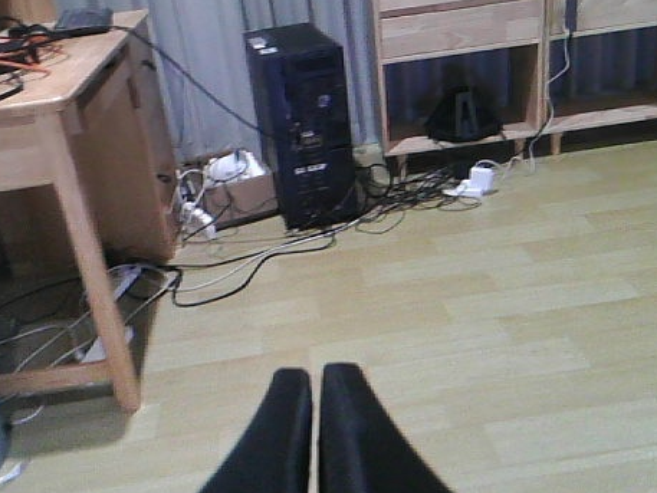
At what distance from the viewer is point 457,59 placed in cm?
284.9

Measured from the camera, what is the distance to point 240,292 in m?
2.062

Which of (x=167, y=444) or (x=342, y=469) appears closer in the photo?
(x=342, y=469)

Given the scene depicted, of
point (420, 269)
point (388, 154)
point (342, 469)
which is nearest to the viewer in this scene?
point (342, 469)

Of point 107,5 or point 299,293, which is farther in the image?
point 107,5

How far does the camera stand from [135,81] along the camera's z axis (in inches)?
81.98

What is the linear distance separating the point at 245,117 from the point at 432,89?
0.775 m

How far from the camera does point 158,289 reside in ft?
6.971

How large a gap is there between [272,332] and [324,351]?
0.563 ft

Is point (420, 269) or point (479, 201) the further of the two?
point (479, 201)

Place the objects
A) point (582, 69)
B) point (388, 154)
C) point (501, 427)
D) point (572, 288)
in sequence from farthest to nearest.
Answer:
1. point (582, 69)
2. point (388, 154)
3. point (572, 288)
4. point (501, 427)

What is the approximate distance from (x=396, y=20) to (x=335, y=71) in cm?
39.7

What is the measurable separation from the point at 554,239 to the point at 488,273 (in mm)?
286

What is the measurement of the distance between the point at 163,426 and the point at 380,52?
150.1 cm

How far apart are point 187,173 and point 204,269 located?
48.2 cm

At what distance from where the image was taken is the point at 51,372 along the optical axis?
5.174ft

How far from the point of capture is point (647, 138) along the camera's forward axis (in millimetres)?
2784

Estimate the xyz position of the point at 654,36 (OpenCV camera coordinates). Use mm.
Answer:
(1305, -841, 2882)

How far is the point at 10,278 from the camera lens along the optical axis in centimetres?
228.8

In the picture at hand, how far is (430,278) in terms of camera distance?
6.621 ft

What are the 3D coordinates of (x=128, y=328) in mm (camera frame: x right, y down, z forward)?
(-548, 225, 1946)

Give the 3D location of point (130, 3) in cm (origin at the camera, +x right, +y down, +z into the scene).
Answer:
(-75.6, -92.7, 269.9)

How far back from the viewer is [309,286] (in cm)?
204.3
